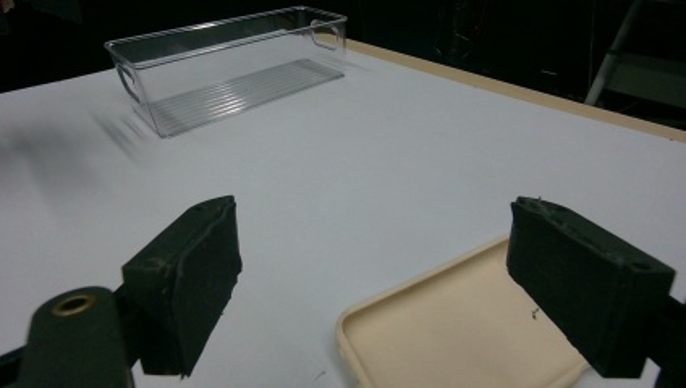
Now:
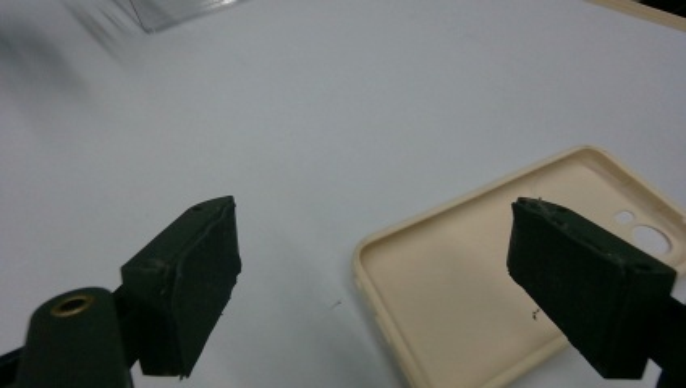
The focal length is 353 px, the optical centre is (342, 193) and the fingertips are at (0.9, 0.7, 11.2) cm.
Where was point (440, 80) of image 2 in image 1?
[418, 168]
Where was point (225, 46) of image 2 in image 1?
[230, 146]
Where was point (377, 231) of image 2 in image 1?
[359, 302]
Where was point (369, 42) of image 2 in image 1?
[355, 139]
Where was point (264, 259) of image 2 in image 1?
[247, 323]
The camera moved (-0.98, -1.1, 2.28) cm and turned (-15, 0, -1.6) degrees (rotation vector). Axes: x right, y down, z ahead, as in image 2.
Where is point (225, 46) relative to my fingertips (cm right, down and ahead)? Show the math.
Same point in image 1: (230, 146)
Lens distortion: small
With the camera's turn undone = (230, 146) rotated by (15, 0, 1.6) degrees = (224, 43)
Parallax in y = 43 - 46 = -3 px, too small to triangulate
Estimated depth ≈ 28.9 cm
Right of the camera ≈ -9.6 cm
Down from the camera ≈ -12.2 cm
From the fingertips = (right, down, depth) - fingertips = (-9.6, -12.2, 28.9) - (0.9, 0.7, 11.2) = (-10.5, -12.9, 17.7) cm
Between the fingers? no
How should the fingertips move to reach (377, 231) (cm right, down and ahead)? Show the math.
Same point in image 1: (359, 302)
Lens distortion: small
With the camera's turn undone = (359, 302) rotated by (15, 0, 1.6) degrees = (357, 207)
Parallax in y = 207 - 231 = -24 px
Pixels from centre = 207 - 193 = 14 px
Depth = (focal length × move down - pixels from centre × move ahead) / parallax = (353 × (-1.1) - 14 × 2.28) / (-24) = (-388.3 - 31.92) / (-24) = -420.22 / (-24) = 17.5 cm
Right of the camera = (x - centre x) × depth / focal length = (377 - 342) × 17.5 / 353 = 1.7 cm
Down from the camera = (y - centre y) × depth / focal length = (231 - 193) × 17.5 / 353 = 1.9 cm
From the fingertips = (right, down, depth) - fingertips = (1.7, 1.9, 17.5) - (0.9, 0.7, 11.2) = (0.8, 1.2, 6.3) cm
Between the fingers? no
